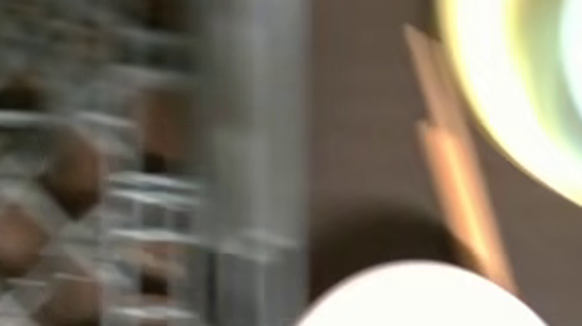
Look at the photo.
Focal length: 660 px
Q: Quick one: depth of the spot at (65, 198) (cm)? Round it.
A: 26 centimetres.
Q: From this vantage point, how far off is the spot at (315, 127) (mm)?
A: 301 millimetres.
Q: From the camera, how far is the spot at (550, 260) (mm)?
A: 331 millimetres.
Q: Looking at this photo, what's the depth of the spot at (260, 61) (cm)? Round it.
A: 20 centimetres.
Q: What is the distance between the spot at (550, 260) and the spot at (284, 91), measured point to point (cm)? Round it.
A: 15 centimetres.
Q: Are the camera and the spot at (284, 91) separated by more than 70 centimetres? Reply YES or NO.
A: NO.
